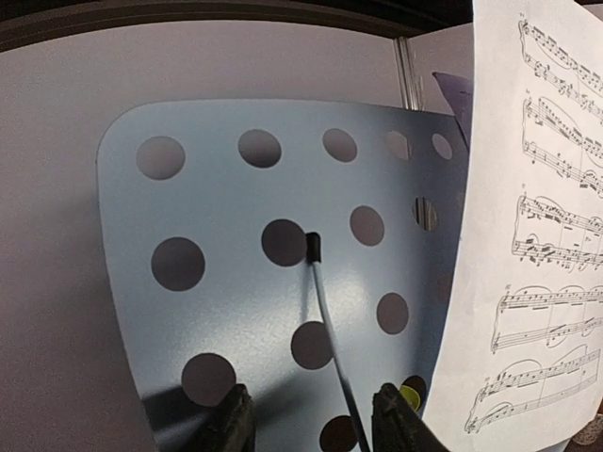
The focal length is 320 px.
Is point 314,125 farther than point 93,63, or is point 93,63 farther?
point 93,63

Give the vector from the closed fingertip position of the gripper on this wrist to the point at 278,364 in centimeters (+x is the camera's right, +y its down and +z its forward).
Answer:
(-1.2, -0.7, 1.2)

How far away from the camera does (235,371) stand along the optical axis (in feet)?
0.324

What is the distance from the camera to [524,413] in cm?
13.2

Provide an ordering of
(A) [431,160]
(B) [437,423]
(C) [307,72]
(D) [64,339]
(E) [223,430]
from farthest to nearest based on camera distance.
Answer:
(C) [307,72]
(D) [64,339]
(A) [431,160]
(B) [437,423]
(E) [223,430]

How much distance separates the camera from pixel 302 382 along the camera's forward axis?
0.107 m

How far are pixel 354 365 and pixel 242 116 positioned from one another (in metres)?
0.111

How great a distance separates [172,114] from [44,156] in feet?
1.353

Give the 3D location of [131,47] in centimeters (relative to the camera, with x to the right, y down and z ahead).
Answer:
(-27.9, -29.5, 38.2)

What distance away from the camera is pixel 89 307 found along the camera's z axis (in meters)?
0.348

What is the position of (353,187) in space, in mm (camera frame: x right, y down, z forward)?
(20, -21, 139)

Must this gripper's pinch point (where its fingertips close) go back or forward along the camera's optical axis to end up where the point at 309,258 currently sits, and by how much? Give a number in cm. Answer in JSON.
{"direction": "forward", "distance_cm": 2.8}

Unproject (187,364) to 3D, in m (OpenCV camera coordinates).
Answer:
(-0.041, 0.043, 0.094)

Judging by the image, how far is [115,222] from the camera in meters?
0.097

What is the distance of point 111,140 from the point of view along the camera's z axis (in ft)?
0.337

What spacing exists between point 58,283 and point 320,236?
0.403 meters

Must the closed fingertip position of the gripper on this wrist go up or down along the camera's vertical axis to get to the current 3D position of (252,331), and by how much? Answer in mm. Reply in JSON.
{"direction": "up", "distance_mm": 20}

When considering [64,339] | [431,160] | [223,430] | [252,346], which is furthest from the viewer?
[64,339]

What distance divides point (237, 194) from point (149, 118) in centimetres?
4.8

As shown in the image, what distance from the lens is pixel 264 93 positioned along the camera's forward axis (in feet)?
1.732

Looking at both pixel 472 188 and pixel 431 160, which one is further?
pixel 431 160

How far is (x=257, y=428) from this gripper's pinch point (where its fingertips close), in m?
0.024

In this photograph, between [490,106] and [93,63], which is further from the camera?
[93,63]

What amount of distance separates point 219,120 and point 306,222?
2.17 inches

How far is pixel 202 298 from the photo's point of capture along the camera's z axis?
101 mm

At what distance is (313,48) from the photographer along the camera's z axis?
57.2 centimetres

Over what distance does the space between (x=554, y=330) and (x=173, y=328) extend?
0.181 meters
